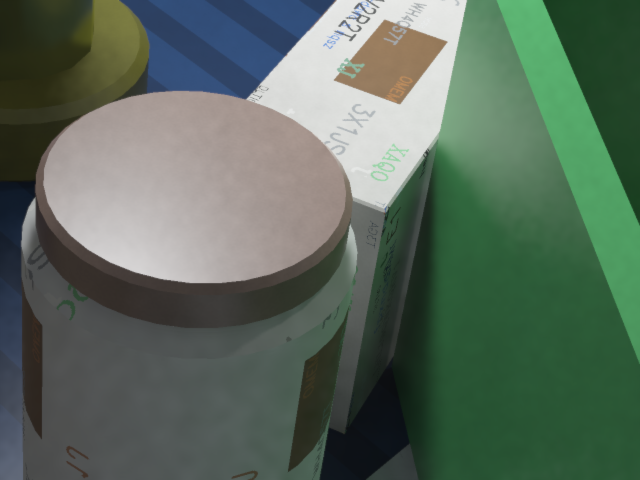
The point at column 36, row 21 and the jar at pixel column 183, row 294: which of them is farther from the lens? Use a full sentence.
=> Seen from the camera, of the point at column 36, row 21 and the jar at pixel column 183, row 294 the further one is the point at column 36, row 21.
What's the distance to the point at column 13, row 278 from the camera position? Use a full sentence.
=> The z-distance from the camera to the point at column 13, row 278 is 58.8 centimetres.
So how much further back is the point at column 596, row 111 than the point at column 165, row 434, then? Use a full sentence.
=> The additional distance from the camera to the point at column 596, row 111, beyond the point at column 165, row 434, is 8.1 centimetres.
